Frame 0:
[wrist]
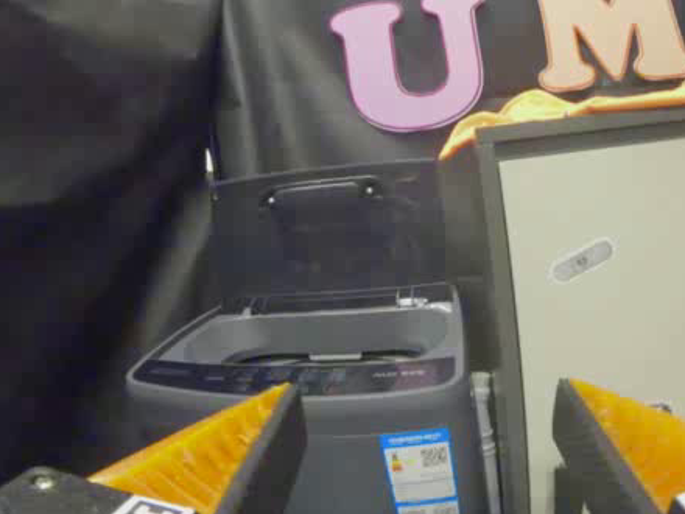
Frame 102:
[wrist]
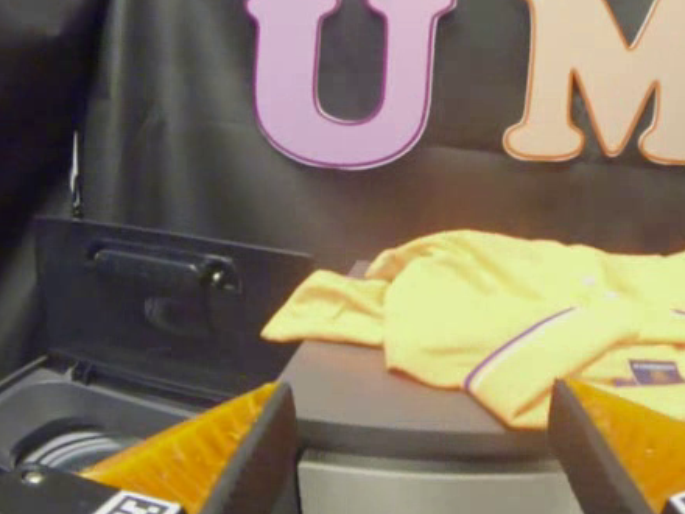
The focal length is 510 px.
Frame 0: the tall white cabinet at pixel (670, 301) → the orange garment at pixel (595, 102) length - 21.3 cm
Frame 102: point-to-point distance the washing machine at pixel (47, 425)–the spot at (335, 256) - 48.1 cm
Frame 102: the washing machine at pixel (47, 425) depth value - 51.8 cm
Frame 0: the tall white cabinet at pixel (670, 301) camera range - 37.8 cm
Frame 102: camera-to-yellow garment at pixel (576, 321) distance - 21.9 cm
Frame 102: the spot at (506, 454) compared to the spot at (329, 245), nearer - the spot at (506, 454)
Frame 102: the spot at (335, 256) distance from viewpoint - 71.7 cm
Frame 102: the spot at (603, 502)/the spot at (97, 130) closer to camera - the spot at (603, 502)
